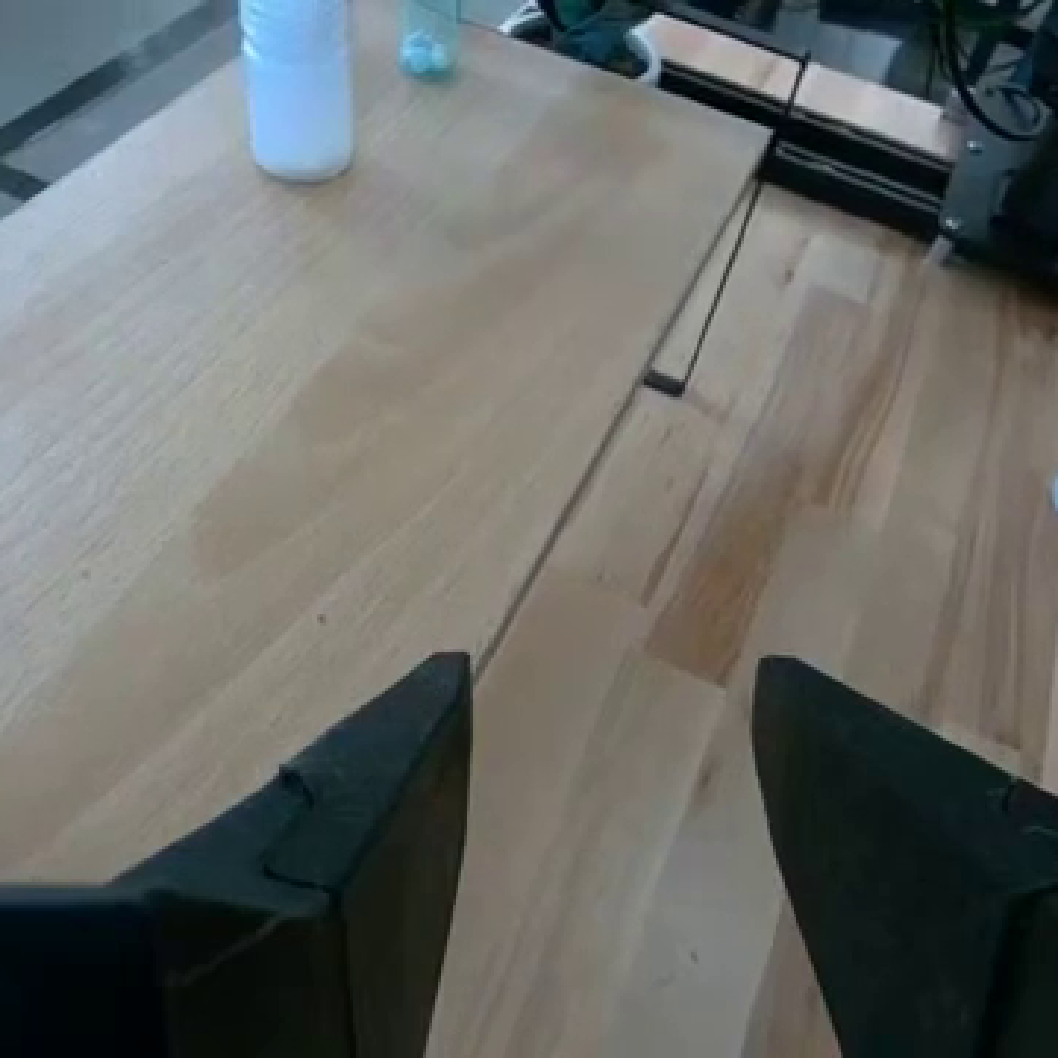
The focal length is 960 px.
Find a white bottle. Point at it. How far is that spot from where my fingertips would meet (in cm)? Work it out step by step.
Where the fingertips would meet: pixel (632, 703), depth ≈ 11.0 cm
White bottle: pixel (298, 86), depth ≈ 27.5 cm
Forward = object depth - fingertip depth = 27.5 - 11.0 = 16.5 cm
Right of the fingertips ≈ -8.1 cm
Down from the fingertips ≈ -15.0 cm
Straight-line distance = √(forward² + right² + down²) = √(16.5² + (-8.1)² + (-15.0)²) = 23.7 cm
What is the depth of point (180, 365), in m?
0.260
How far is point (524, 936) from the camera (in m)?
0.323
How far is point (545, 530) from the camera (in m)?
0.241
